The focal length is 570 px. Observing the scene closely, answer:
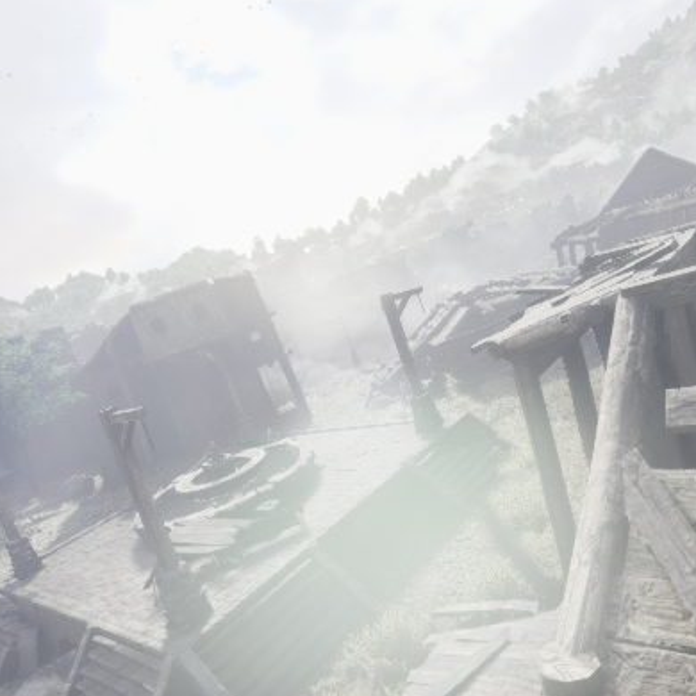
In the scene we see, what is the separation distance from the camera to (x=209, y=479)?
18612 millimetres

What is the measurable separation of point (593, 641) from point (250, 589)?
850 cm

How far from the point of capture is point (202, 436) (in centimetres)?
3395

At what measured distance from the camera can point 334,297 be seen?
79312 mm

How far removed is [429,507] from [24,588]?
1274 centimetres

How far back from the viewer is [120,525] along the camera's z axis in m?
20.6

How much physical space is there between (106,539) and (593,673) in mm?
18162

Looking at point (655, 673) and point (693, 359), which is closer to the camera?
point (655, 673)

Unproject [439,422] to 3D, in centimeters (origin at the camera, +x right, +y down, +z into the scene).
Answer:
(307, 252, 1923)

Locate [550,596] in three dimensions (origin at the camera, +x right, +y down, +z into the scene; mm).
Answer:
(3975, 4914, 11233)

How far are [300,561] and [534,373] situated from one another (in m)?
6.99

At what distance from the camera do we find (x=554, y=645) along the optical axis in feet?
18.3

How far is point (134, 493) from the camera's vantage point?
11596mm

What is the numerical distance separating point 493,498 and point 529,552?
2.85 m

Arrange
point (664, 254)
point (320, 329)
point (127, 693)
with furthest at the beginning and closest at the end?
point (320, 329)
point (127, 693)
point (664, 254)

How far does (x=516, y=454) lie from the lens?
1790 centimetres

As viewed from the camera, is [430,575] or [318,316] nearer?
[430,575]

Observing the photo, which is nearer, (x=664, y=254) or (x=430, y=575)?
(x=664, y=254)

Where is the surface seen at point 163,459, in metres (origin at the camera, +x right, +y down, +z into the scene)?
(-11.99, 7.26, 36.74)

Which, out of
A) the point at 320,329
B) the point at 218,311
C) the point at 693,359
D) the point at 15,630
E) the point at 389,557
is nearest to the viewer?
the point at 693,359

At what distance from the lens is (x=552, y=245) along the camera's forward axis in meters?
42.2

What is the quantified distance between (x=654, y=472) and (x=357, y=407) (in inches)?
1038

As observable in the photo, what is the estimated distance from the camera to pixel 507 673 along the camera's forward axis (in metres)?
7.62
